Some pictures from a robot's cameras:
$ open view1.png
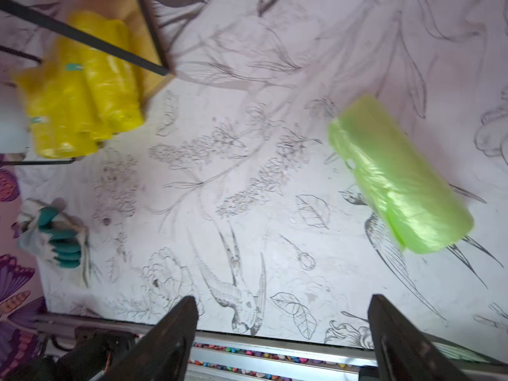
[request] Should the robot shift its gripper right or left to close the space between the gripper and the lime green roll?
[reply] right
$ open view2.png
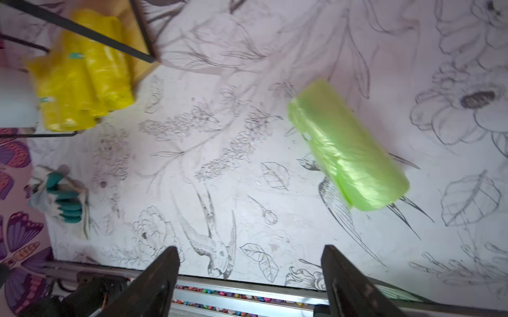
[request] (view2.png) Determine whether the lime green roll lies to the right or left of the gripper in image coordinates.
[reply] right
